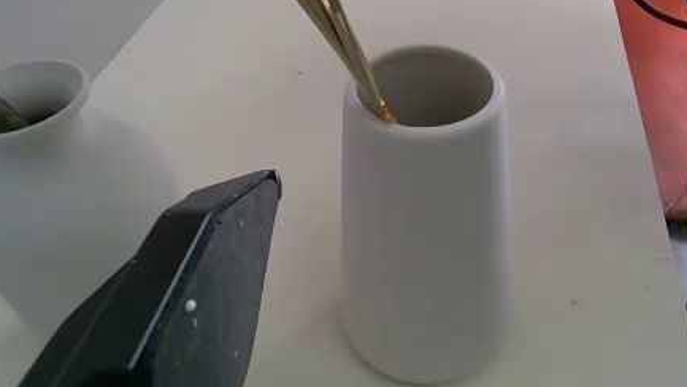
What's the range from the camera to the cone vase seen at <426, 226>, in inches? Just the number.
8.7
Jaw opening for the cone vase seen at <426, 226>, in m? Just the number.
0.064
